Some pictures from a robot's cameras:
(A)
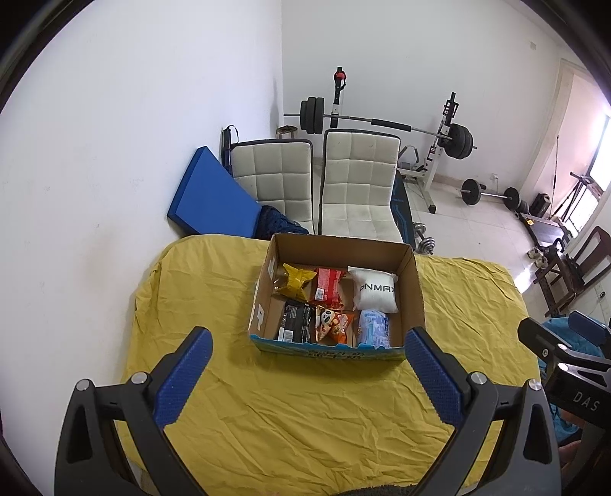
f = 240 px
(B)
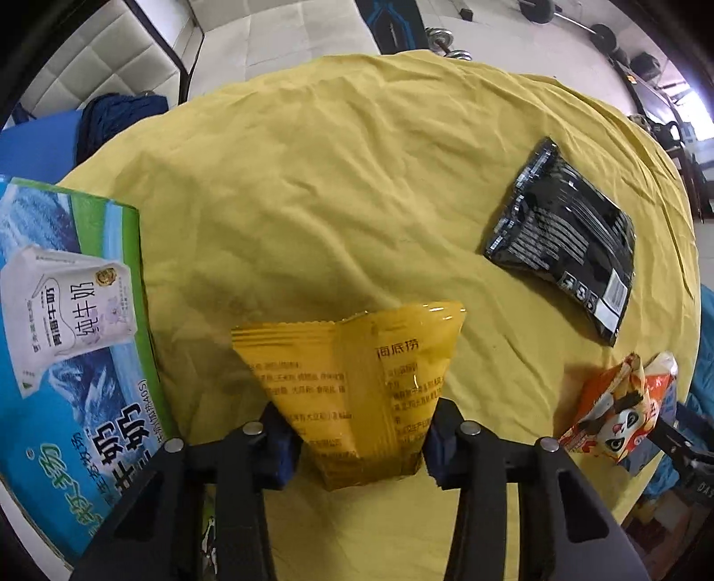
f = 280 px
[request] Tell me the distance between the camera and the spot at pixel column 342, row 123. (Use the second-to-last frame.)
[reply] Around 1.80 meters
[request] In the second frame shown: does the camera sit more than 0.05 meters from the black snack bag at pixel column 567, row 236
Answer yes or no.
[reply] Yes
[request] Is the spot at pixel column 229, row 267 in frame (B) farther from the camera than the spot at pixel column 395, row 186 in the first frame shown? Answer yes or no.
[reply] No
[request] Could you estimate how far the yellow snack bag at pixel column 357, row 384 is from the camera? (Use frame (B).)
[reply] Around 0.08 meters
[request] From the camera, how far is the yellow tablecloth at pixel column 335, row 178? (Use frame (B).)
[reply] Around 0.10 meters
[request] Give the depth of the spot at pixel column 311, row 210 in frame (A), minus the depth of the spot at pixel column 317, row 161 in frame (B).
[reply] 1.05 meters
